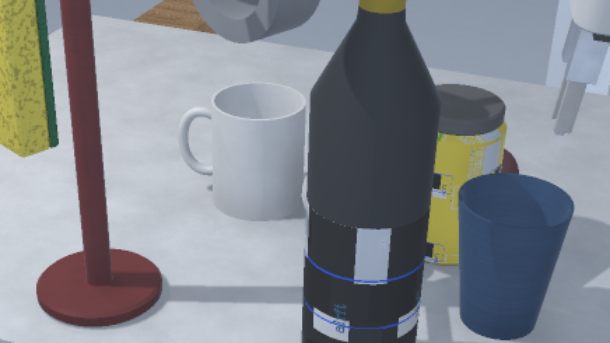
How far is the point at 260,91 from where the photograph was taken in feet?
3.41

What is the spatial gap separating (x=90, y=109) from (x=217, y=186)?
0.24 meters

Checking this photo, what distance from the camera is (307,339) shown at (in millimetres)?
768

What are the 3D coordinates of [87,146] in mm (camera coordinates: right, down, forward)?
(-171, -20, 812)

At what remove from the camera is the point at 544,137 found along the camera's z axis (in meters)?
1.19

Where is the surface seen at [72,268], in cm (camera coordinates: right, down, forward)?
(-20.3, 8.4, 89.7)

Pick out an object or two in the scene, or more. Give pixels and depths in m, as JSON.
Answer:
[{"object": "bottle", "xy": [368, 205], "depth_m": 0.686}, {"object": "cup", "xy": [508, 254], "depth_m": 0.796}, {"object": "mug", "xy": [253, 150], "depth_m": 0.970}]

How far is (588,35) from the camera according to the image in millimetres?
913

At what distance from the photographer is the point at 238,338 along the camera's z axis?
0.84 metres

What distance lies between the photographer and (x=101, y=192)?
2.743 ft

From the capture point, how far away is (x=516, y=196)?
0.86 m

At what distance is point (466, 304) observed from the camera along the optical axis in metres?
0.85

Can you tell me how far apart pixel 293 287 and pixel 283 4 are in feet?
0.84
